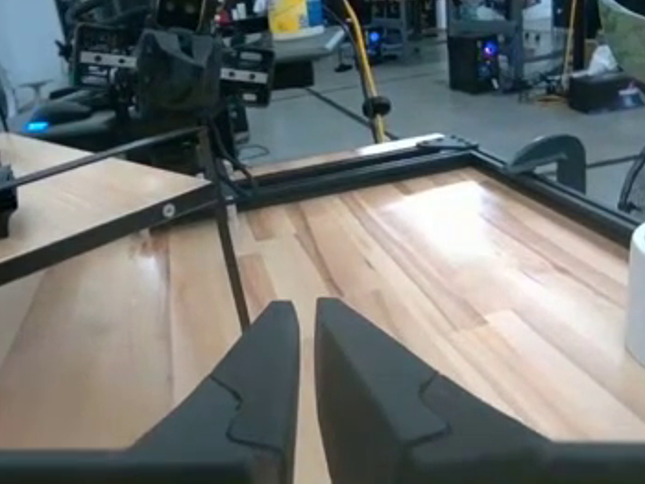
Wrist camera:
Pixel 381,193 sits 74 centimetres from the camera.
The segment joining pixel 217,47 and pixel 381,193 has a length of 30 centimetres.
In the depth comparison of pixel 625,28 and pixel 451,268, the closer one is pixel 625,28.
